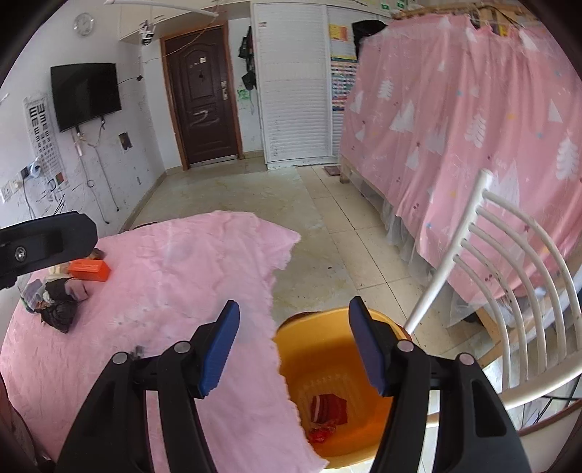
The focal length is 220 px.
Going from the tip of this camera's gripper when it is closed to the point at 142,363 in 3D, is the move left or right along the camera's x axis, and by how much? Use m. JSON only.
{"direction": "left", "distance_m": 0.060}

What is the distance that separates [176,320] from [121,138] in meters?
2.417

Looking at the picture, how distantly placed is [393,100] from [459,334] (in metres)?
1.455

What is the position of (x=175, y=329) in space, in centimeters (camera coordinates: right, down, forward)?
(-11.1, 7.8, 18.2)

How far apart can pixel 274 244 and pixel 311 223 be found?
1.257 m

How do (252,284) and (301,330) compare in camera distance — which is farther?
(301,330)

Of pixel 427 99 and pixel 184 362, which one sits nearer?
pixel 184 362

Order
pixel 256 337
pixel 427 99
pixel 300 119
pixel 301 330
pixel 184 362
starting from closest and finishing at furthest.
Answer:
pixel 184 362 → pixel 256 337 → pixel 301 330 → pixel 427 99 → pixel 300 119

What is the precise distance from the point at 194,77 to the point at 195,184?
1.490 meters

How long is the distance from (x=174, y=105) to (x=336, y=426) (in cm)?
330.2

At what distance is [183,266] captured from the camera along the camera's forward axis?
251mm

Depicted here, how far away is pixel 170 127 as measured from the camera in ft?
7.725

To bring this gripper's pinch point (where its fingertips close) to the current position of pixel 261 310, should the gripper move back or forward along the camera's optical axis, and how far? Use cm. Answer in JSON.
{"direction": "forward", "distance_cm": 10.3}

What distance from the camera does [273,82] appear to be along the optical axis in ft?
5.996

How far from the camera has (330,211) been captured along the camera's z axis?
1.720 m

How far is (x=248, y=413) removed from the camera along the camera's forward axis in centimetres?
13.4

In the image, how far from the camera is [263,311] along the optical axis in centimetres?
23.3

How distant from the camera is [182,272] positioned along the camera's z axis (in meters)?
0.244

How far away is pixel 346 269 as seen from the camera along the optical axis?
1262 millimetres

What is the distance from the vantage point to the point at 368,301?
42.76 inches

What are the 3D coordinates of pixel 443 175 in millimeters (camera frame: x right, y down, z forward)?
(723, -347, 845)

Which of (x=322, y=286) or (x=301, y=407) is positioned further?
(x=322, y=286)

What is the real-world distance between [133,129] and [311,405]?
2.833 m

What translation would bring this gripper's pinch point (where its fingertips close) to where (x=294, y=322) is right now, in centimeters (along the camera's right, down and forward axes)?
(0.3, 7.3, 18.8)

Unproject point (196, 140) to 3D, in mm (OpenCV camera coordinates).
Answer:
(-1305, -1458, 2596)

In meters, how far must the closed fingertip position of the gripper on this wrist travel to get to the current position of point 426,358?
0.081

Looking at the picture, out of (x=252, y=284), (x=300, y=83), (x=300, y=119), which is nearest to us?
(x=252, y=284)
